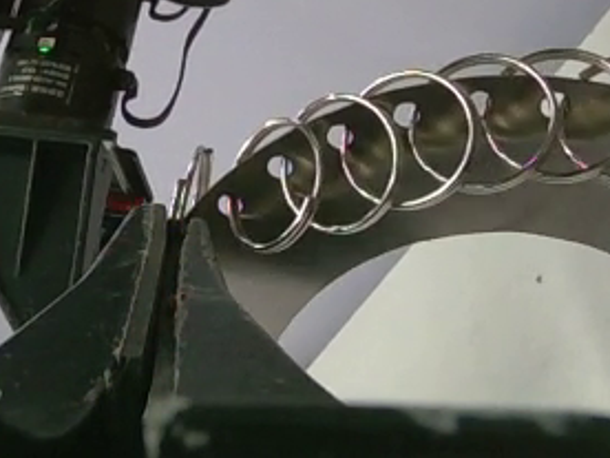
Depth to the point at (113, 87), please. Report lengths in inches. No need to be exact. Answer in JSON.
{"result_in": 15}

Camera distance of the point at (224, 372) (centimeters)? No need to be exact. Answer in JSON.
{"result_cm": 8}

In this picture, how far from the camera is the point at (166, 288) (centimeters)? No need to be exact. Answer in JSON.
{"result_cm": 11}

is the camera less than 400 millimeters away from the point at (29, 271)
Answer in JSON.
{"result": true}

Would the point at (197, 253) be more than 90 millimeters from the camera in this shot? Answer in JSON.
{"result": true}

